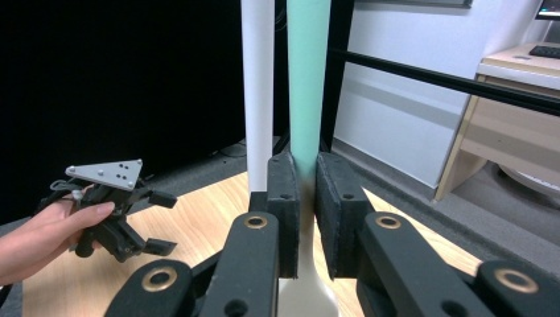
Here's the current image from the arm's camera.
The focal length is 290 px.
How far away from the viewer does the surface at (390, 54) sit? Write numbers in words. Answer: one hundred fifty-two centimetres
Depth comparison between the surface at (544, 263) and the white pole: which is farther? Answer: the surface at (544, 263)
Give the pixel coordinates of a green handle. Answer: (307, 79)
How far into the scene is the surface at (534, 145), counting from the camera? Write numbers in words. Answer: one hundred seventeen centimetres
